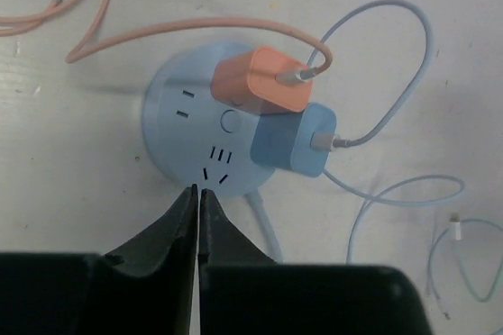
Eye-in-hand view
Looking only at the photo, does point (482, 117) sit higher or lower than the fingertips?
higher

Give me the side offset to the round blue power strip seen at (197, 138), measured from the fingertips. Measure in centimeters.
left by 0.4 cm

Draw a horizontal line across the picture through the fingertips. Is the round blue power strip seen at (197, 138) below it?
no

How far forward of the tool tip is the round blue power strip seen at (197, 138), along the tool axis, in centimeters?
6.5 cm

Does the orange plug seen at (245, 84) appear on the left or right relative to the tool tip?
right

